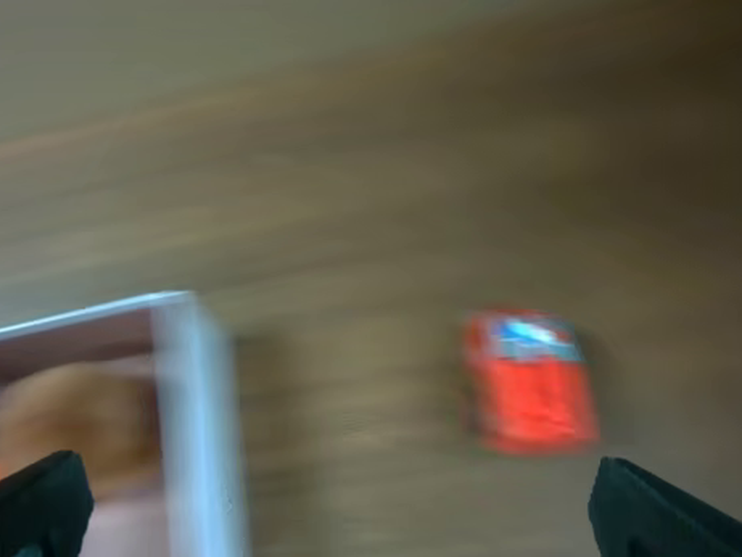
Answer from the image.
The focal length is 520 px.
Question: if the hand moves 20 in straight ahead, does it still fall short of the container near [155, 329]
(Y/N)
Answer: N.

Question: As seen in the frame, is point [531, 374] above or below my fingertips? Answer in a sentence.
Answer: In the frame, point [531, 374] is above the fingertips.

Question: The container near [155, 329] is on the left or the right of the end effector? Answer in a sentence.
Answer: The container near [155, 329] lies to the gripper's left.

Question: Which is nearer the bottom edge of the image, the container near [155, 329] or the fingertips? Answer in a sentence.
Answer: The fingertips are closer to the bottom edge than the container near [155, 329].

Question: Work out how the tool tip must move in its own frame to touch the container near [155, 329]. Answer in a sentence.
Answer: Move the gripper 5.3 in left, 4.5 in down and 10.2 in forward.

